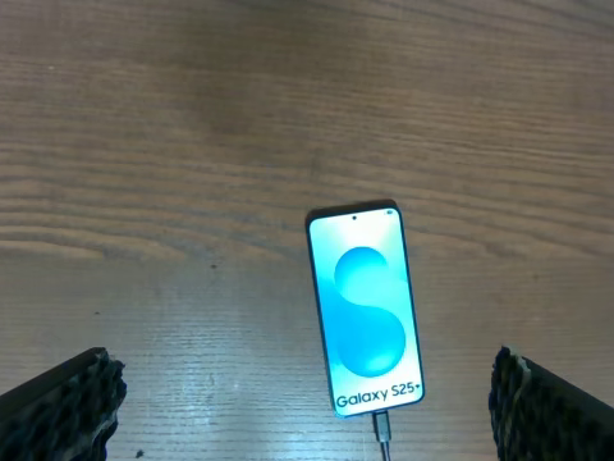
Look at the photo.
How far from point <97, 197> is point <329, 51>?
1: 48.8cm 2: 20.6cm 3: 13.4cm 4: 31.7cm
2: 20.6cm
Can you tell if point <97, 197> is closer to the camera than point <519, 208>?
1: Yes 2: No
1: Yes
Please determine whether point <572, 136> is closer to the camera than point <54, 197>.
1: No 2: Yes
1: No
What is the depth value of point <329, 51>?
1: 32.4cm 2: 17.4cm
1: 32.4cm
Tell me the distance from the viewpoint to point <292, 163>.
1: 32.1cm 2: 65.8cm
1: 32.1cm
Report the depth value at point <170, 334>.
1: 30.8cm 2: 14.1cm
1: 30.8cm
